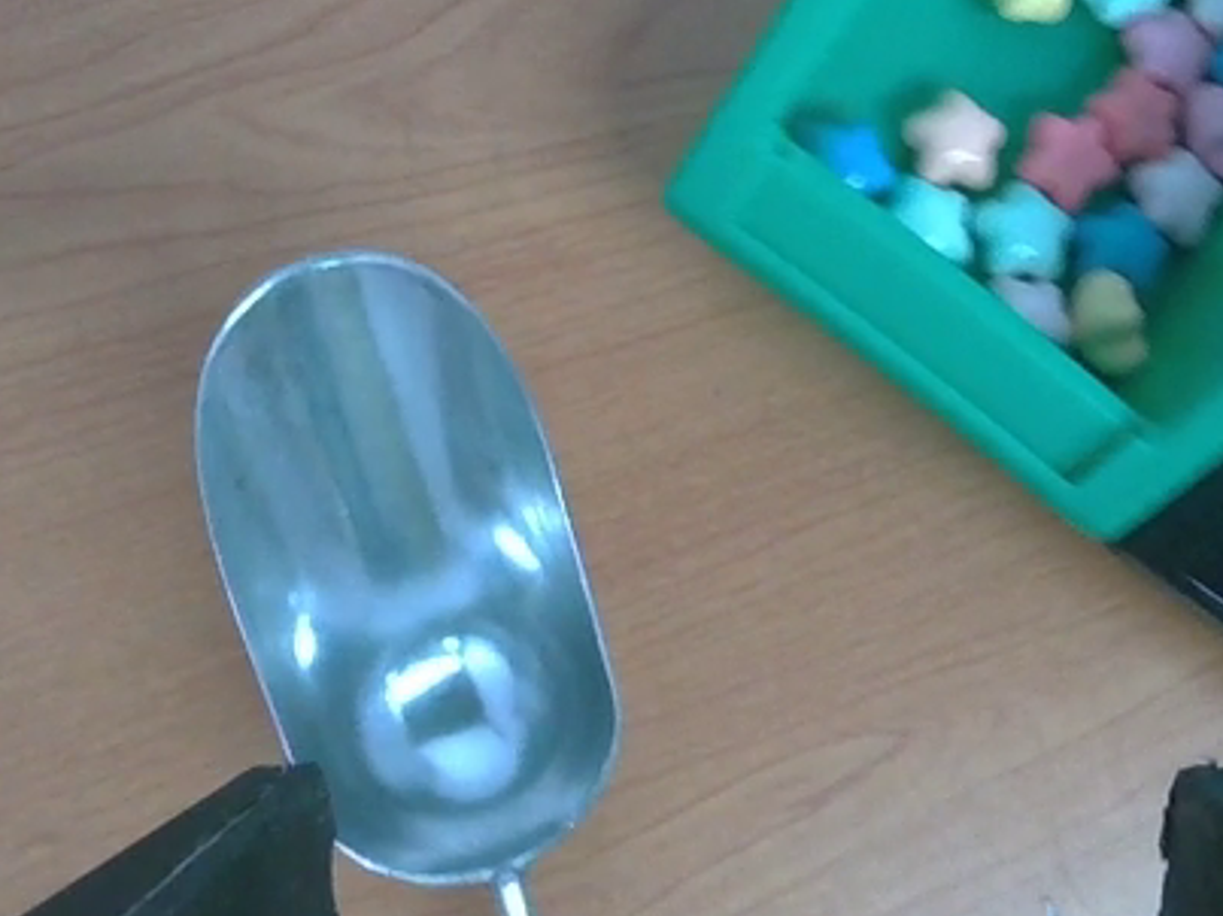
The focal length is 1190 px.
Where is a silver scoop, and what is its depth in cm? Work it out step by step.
Location: (474, 599)
Edge pixels: (282, 744), (606, 652)
Size in pixels = sqrt((606 - 282)^2 + (744 - 652)^2) = 337 px
Physical size ≈ 6.2 cm
Depth = focal length * physical size / size in pixels = 1190 * 6.2 / 337 = 21.9 cm
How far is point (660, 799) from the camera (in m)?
0.255
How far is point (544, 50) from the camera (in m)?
0.274
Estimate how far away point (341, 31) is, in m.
0.265
